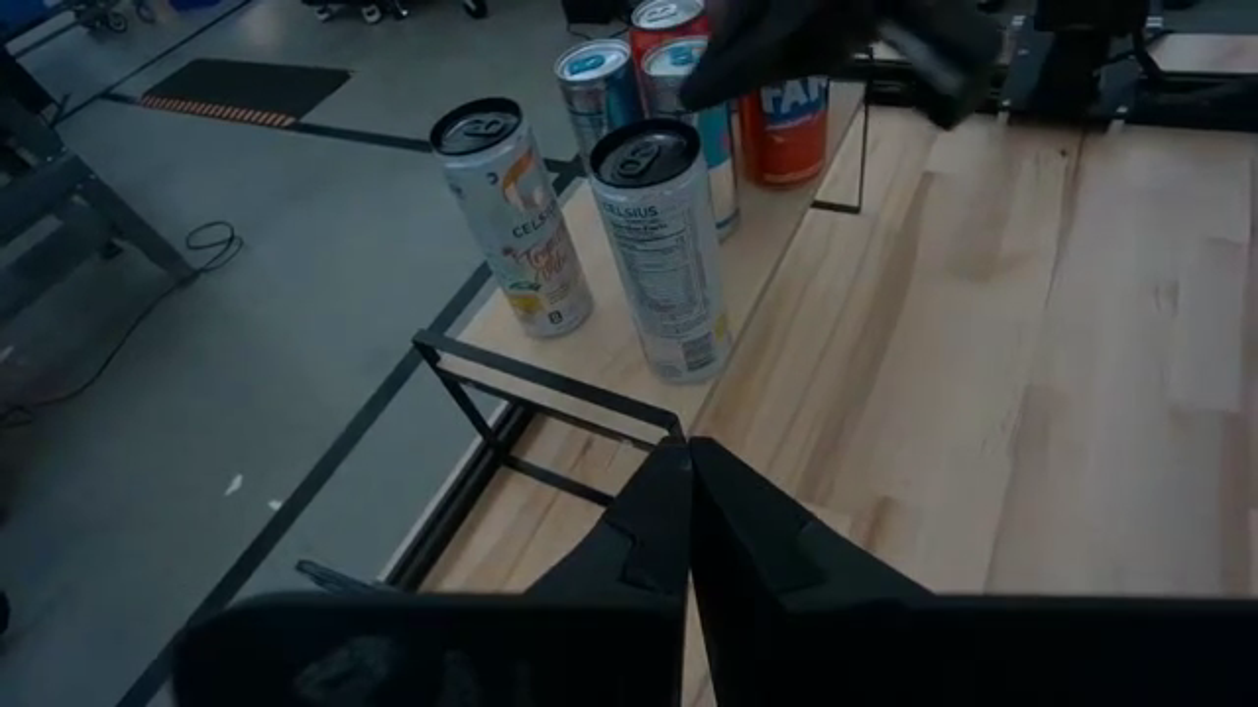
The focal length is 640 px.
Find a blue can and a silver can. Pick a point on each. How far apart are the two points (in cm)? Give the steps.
Blue can: pixel (596, 65), depth ≈ 41.5 cm
Silver can: pixel (482, 136), depth ≈ 34.8 cm
Offset across the image ≈ 9.1 cm
Depth offset = 41.5 - 34.8 = 6.7 cm
Distance = sqrt(offset across the image^2 + depth offset^2) = sqrt(9.1^2 + 6.7^2) = 11.3 cm
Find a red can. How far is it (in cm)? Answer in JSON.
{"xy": [783, 110], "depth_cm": 44.3}
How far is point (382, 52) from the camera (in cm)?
328.9
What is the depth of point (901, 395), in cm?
53.2
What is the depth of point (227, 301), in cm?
222.4
